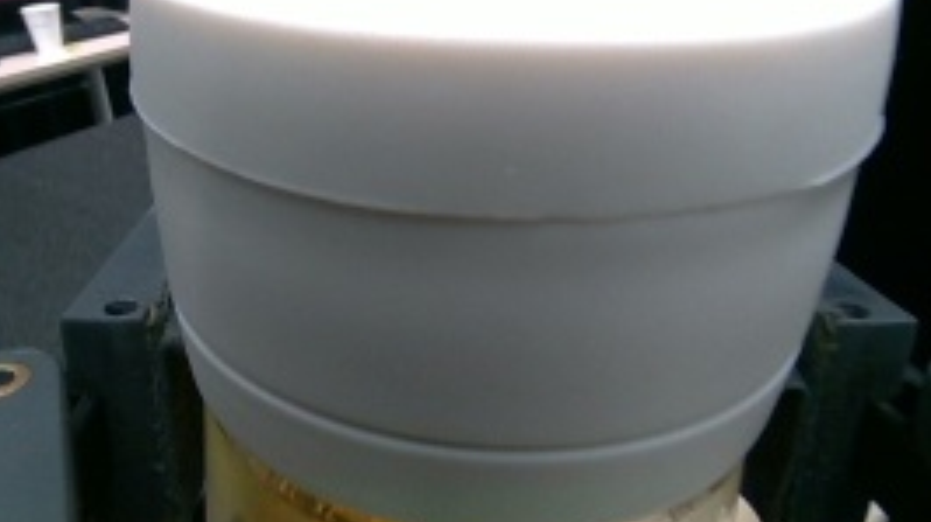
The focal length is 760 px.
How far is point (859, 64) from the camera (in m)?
0.05
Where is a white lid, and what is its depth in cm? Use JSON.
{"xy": [526, 57], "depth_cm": 4.4}
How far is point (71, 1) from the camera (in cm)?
182.4
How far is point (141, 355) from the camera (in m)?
0.07
